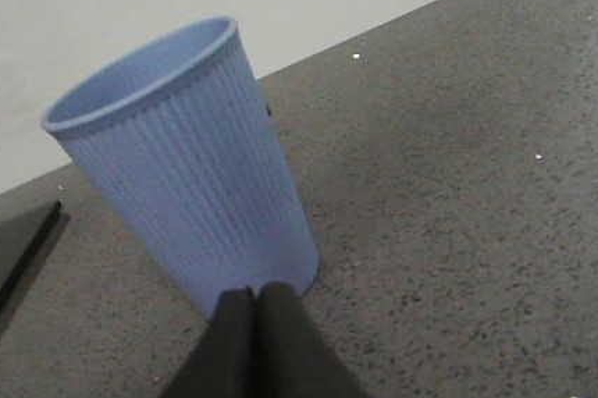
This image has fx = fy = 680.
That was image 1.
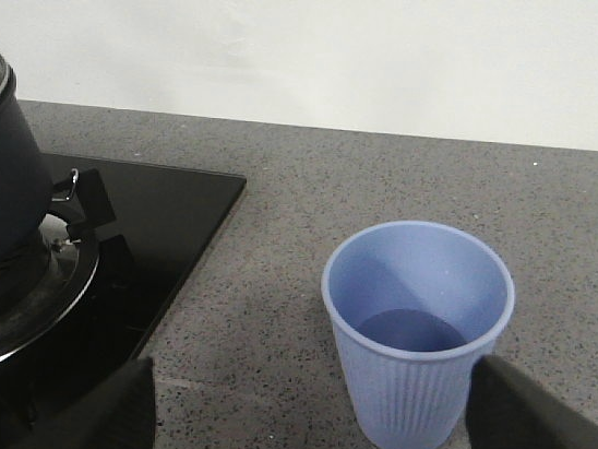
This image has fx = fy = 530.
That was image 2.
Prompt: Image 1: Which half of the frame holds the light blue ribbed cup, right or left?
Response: left

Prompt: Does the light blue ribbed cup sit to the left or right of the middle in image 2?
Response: right

